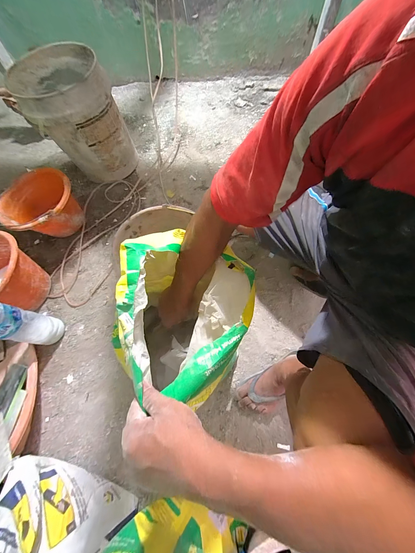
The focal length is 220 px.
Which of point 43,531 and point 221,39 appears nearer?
point 43,531

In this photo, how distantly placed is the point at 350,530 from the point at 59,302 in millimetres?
911

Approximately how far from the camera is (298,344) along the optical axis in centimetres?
68.8

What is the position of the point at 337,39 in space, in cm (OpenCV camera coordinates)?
(9.7, -17.7, 14.4)

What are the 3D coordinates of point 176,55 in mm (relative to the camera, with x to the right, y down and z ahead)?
(-150, -1116, 1024)

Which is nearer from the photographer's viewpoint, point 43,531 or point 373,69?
point 373,69

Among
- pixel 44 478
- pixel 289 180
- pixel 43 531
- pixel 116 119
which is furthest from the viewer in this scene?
pixel 116 119

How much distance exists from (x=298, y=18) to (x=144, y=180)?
0.99 metres

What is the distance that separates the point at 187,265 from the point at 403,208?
0.33m

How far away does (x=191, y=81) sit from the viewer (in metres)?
1.15

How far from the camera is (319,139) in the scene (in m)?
0.17

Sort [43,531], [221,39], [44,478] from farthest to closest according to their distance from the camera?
1. [221,39]
2. [44,478]
3. [43,531]

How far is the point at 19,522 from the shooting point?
0.46 m

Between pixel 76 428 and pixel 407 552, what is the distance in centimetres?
77.0

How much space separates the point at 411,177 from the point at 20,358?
101.5 centimetres

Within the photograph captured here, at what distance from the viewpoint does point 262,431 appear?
2.061ft

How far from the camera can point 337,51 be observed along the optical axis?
0.14 m

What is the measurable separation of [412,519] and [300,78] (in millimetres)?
367

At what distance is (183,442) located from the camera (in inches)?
9.08

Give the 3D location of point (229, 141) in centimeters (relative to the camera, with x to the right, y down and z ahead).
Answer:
(11.0, -65.7, 99.7)

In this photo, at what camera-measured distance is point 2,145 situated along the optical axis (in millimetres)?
1108

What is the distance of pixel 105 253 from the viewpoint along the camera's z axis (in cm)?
86.1

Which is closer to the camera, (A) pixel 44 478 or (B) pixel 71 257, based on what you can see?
(A) pixel 44 478
